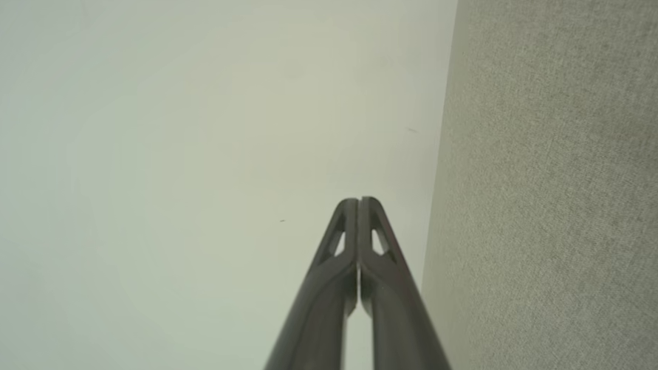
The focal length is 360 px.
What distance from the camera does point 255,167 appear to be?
2.074 ft

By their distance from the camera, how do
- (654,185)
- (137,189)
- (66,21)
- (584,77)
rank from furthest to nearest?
(137,189), (66,21), (584,77), (654,185)

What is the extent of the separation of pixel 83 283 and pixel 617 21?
86.4 centimetres

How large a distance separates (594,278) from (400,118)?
48.4 centimetres

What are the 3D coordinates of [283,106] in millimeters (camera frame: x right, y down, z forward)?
(-76, -130, 618)

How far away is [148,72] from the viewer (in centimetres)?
59.0

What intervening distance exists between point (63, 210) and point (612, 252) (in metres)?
0.791

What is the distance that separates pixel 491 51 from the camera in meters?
0.280

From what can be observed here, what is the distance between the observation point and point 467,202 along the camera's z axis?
0.326m

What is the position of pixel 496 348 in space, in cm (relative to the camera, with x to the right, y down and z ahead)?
(12.9, 12.7, 25.9)

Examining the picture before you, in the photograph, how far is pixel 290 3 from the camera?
56.5cm

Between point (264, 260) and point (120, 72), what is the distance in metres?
0.375

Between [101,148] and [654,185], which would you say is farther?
[101,148]

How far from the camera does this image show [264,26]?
0.579 m

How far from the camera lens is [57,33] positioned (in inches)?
21.78

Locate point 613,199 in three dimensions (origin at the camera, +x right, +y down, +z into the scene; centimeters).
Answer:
(13.1, 0.6, 15.1)

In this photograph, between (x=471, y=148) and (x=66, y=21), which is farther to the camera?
(x=66, y=21)

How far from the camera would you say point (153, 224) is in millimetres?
663

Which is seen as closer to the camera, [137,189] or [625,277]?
[625,277]

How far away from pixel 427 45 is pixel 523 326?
0.475 meters

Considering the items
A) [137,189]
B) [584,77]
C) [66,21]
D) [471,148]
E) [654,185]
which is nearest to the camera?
[654,185]

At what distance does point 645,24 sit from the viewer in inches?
5.31

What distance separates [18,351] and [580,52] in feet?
3.547
